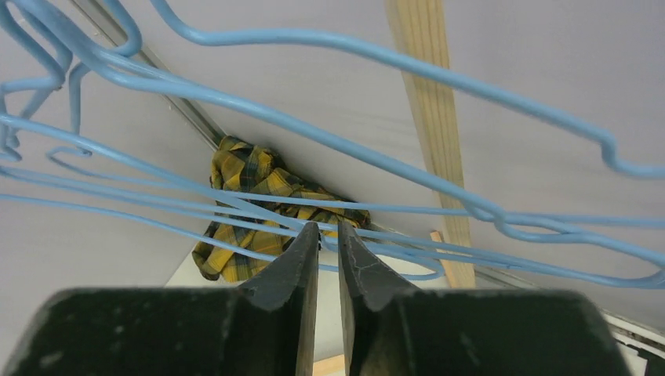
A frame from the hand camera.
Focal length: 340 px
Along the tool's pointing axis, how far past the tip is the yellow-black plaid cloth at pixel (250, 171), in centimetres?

about 27.1cm

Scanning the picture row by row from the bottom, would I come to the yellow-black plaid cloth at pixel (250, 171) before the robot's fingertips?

no

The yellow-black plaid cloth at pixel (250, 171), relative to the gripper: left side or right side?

left

